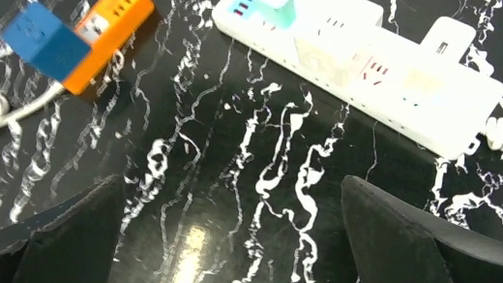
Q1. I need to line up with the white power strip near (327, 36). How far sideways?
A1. Right 82 millimetres

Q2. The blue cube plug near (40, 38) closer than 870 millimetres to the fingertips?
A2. Yep

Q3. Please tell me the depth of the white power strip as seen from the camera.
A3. About 327 millimetres

